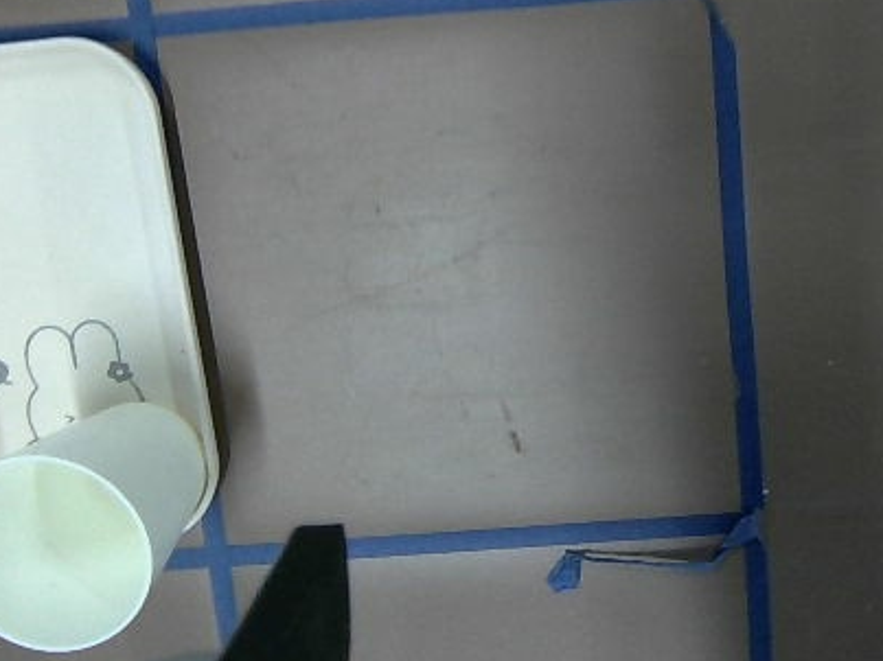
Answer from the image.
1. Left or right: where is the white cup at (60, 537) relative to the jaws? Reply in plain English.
Confirmed: left.
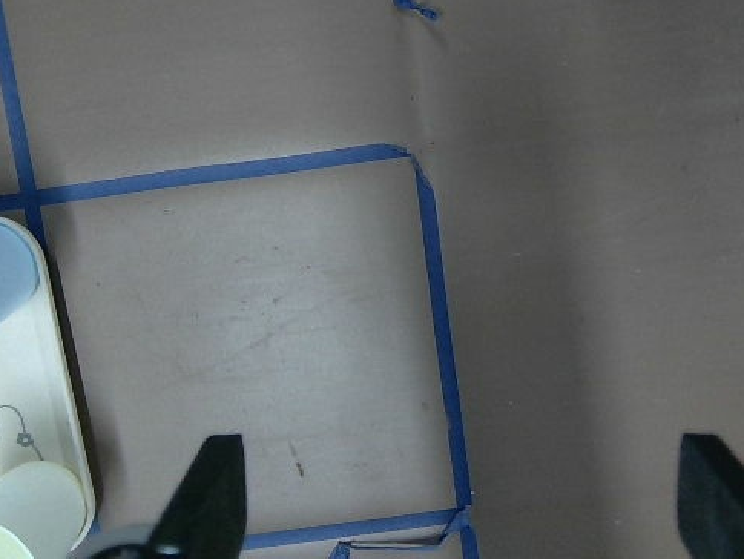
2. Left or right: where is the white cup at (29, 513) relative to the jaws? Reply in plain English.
Confirmed: left.
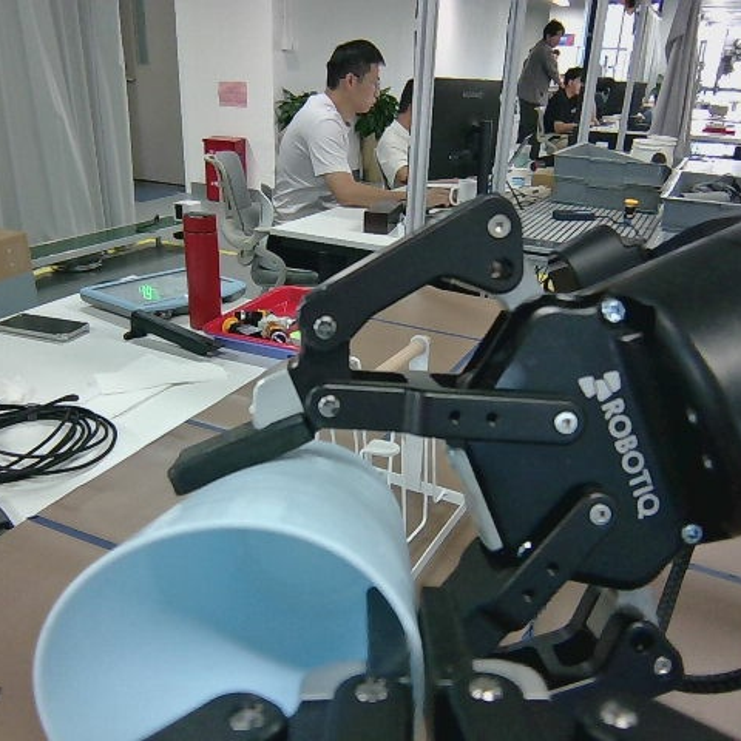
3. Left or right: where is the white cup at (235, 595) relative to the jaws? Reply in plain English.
Confirmed: left.
